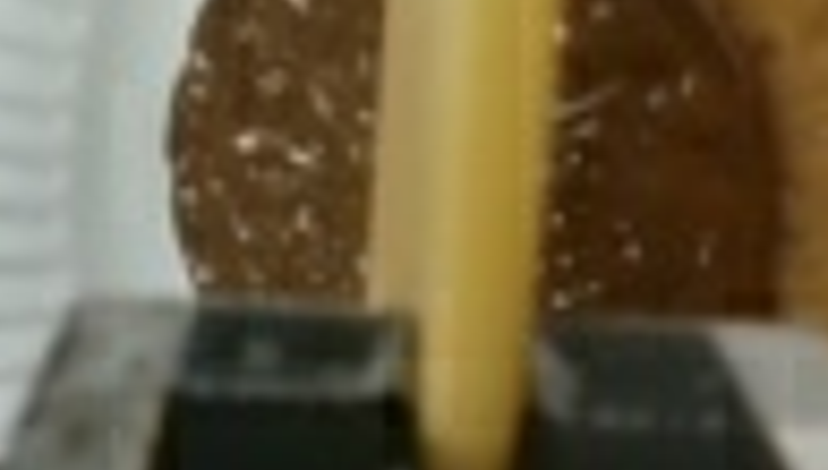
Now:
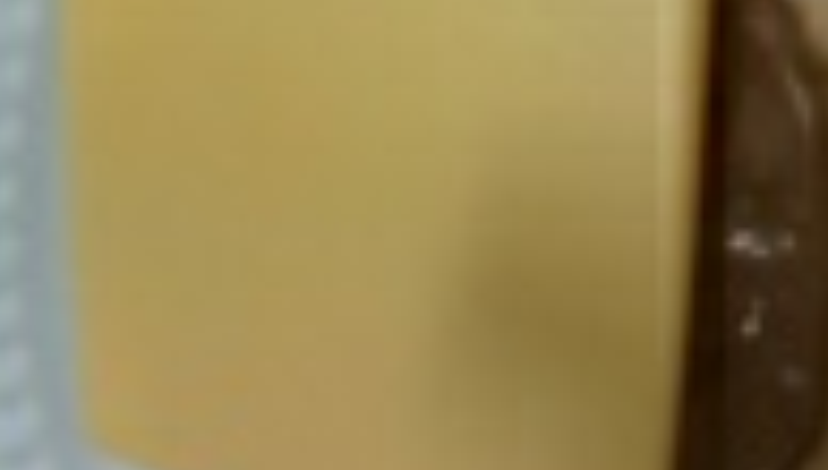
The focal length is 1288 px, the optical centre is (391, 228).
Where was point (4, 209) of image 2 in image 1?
[55, 195]
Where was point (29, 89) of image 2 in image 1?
[79, 88]
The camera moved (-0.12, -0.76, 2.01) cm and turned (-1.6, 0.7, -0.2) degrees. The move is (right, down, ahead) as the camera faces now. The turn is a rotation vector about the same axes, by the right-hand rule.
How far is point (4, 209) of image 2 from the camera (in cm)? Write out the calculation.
In image 1: (55, 195)
Lens distortion: small
With the camera's turn undone = (55, 195) rotated by (1.6, -0.7, 0.2) degrees = (38, 158)
Disparity in y = 158 - 209 = -51 px
Pixels from centre = 158 - 228 = -70 px
Depth = (focal length × move down - pixels from centre × move ahead) / disparity = (1288 × (-0.76) - (-70) × 2.01) / (-51) = (-978.88 - (-140.7)) / (-51) = -838.18 / (-51) = 16.4 cm
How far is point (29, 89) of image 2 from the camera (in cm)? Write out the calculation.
In image 1: (79, 88)
Lens distortion: small
With the camera's turn undone = (79, 88) rotated by (1.6, -0.7, 0.2) degrees = (62, 50)
Disparity in y = 50 - 89 = -39 px
Pixels from centre = 50 - 228 = -178 px
Depth = (focal length × move down - pixels from centre × move ahead) / disparity = (1288 × (-0.76) - (-178) × 2.01) / (-39) = (-978.88 - (-357.78)) / (-39) = -621.1 / (-39) = 15.9 cm
